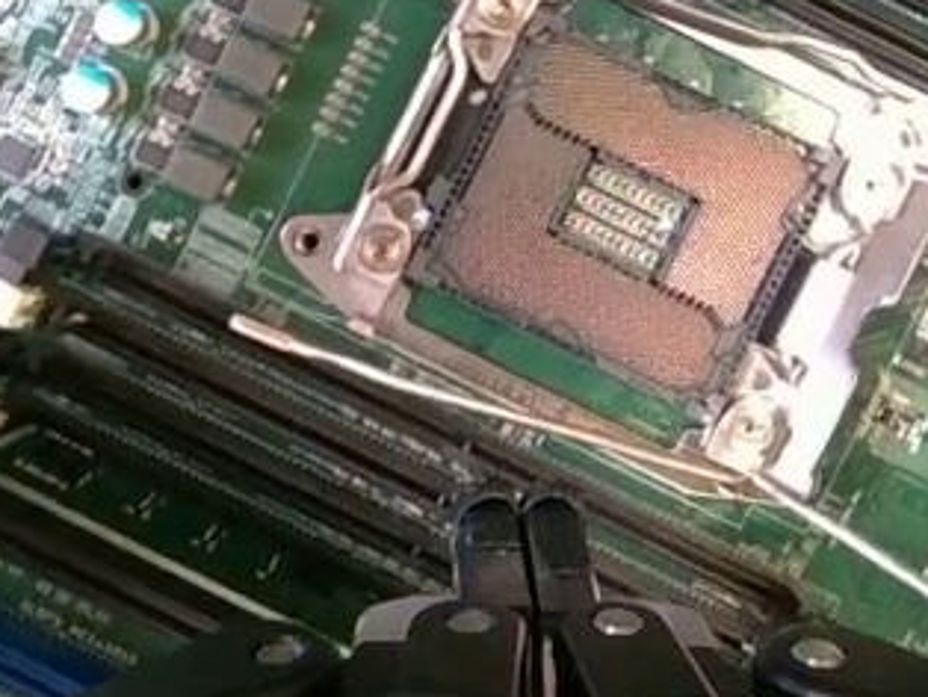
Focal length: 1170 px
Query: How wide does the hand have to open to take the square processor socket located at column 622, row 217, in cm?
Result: 6.1 cm
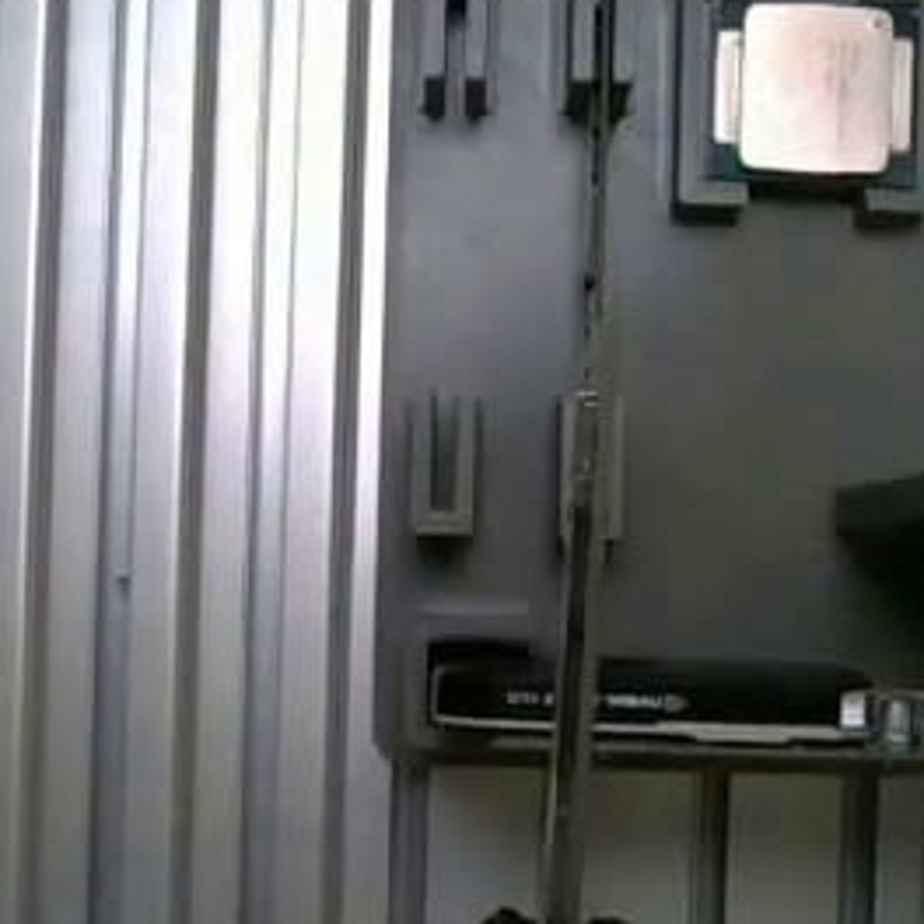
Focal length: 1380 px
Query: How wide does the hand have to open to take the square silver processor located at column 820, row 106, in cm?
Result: 3.9 cm
